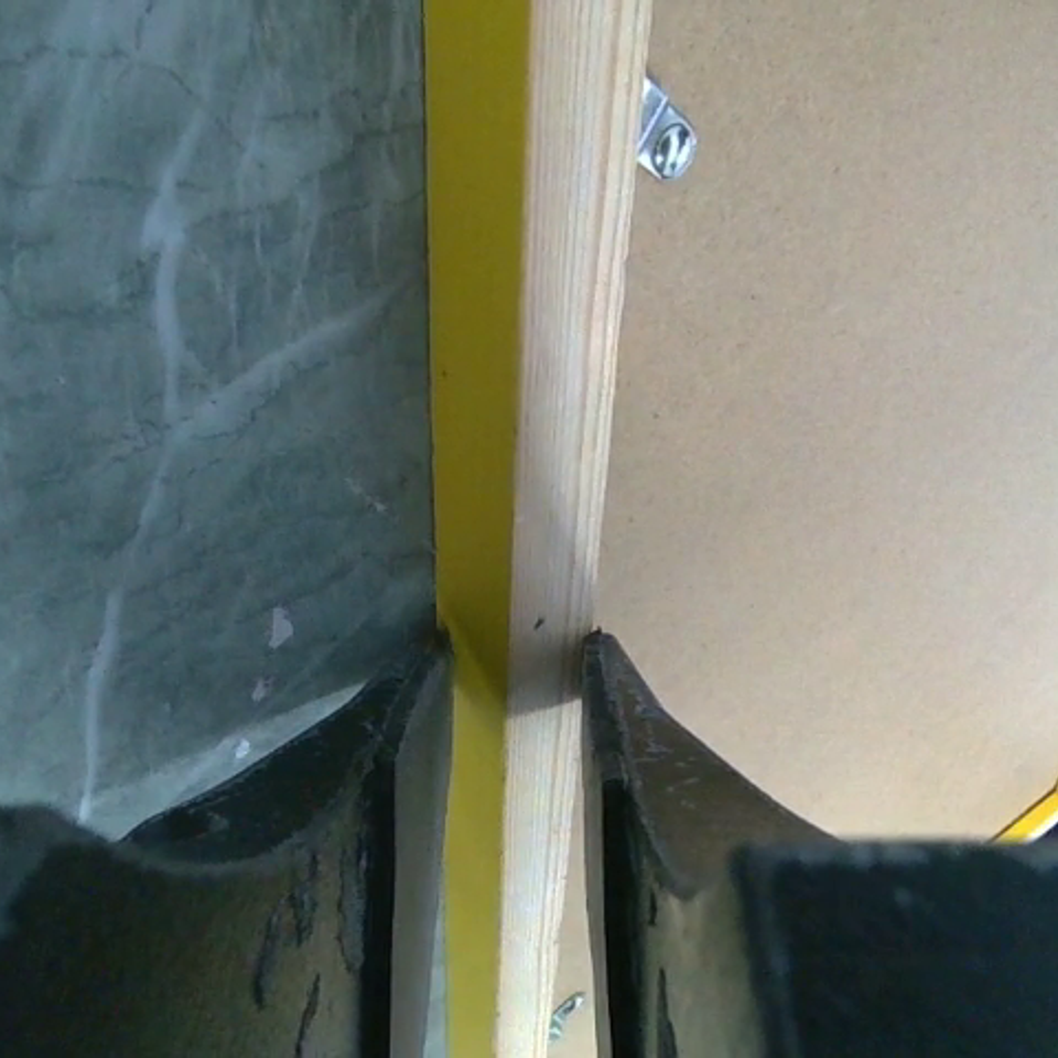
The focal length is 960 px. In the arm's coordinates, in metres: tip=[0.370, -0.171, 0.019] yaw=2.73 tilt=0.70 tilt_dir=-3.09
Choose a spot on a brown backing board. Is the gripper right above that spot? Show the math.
Brown backing board: pixel (984, 252)
Where the gripper would land: (518, 646)
Gap right in the picture: about 0.105 m
Gap up in the picture: about 0.044 m
Picture right, in the arm's axes = (cos(yaw), sin(yaw)) = (cos(2.73), sin(2.73)) = (-0.916, 0.400)
Picture up, in the arm's axes = (-sin(yaw), cos(yaw)) = (-0.400, -0.916)
Move = gap right * picture right + gap up * picture up = 0.105 * (-0.916, 0.400) + 0.044 * (-0.400, -0.916) = (-0.114, 0.002) m
Target = tip + move = (0.370, -0.171) + (-0.114, 0.002) = (0.256, -0.169) m
Distance to move = sqrt((-0.114)^2 + 0.002^2) = 0.114 m
Lined up (within 0.02 m)? 0.114 >= 0.02, so no
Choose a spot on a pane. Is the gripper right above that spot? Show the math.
Pane: pixel (31, 417)
Where the gripper would land: (518, 646)
Gap right in the picture: about -0.055 m
Gap up in the picture: about 0.053 m
Picture right, in the arm's axes = (cos(yaw), sin(yaw)) = (cos(2.73), sin(2.73)) = (-0.916, 0.400)
Picture up, in the arm's axes = (-sin(yaw), cos(yaw)) = (-0.400, -0.916)
Move = gap right * picture right + gap up * picture up = -0.055 * (-0.916, 0.400) + 0.053 * (-0.400, -0.916) = (0.029, -0.071) m
Target = tip + move = (0.370, -0.171) + (0.029, -0.071) = (0.399, -0.242) m
Distance to move = sqrt(0.029^2 + (-0.071)^2) = 0.077 m
Lined up (within 0.02 m)? 0.077 >= 0.02, so no
